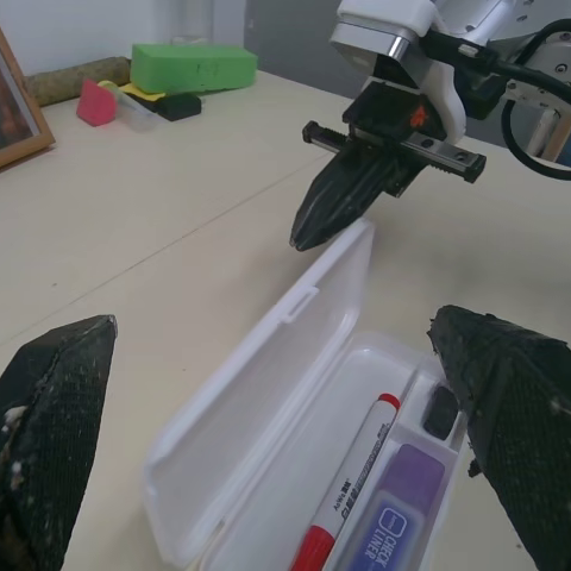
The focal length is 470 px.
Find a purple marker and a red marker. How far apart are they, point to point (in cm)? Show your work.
Purple marker: pixel (394, 522), depth ≈ 22.1 cm
Red marker: pixel (338, 502), depth ≈ 22.8 cm
Offset across the image ≈ 2.6 cm
Depth offset = 22.8 − 22.1 = 0.7 cm
Total distance = √(offset across the image² + depth offset²) = √(2.6² + 0.7²) = 2.7 cm
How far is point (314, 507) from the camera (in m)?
0.238
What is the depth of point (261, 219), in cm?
43.9
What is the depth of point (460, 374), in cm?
9.0
